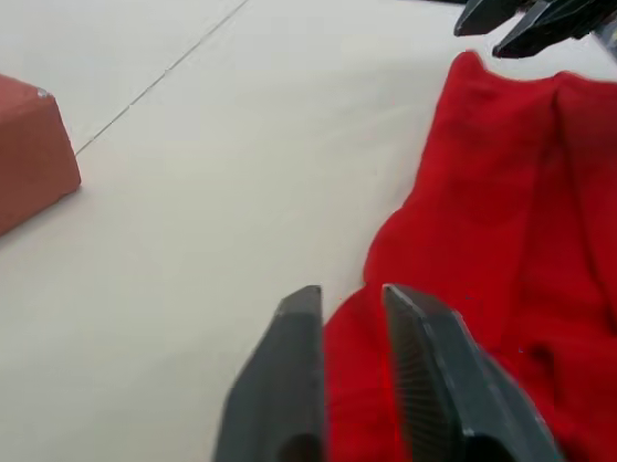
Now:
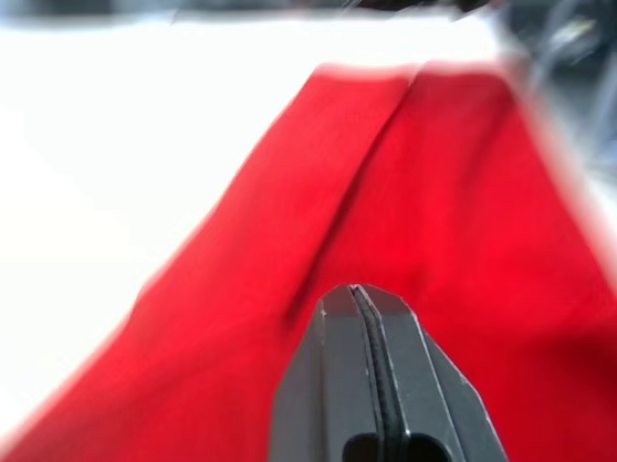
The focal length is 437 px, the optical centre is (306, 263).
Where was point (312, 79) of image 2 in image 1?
[448, 89]
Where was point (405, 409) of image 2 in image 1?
on the gripper
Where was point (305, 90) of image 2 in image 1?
[441, 100]
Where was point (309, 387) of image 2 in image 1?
on the gripper
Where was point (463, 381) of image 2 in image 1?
on the gripper
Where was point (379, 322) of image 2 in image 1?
on the gripper
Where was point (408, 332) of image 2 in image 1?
on the gripper
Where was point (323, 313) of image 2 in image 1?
moved
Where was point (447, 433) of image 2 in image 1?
on the gripper
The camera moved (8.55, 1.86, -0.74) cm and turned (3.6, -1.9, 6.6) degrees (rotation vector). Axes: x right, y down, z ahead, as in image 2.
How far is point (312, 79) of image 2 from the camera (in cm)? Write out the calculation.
In image 1: (448, 89)
Lens distortion: small
Without the rotation = (448, 89) rotated by (-3.6, 1.9, -6.6) degrees = (441, 103)
Disparity in x = 441 - 312 = 129 px
Pixels from centre = 441 - 306 = 135 px
Depth = (focal length · move right - pixels from centre · move ahead) / disparity = (437 · 8.55 - 135 · (-0.74)) / 129 = (3736.35 - (-99.9)) / 129 = 3836.25 / 129 = 29.7 cm
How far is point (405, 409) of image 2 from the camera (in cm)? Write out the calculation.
In image 1: it moves with the camera, so can't triangulate
Estimated depth ≈ 6.0 cm
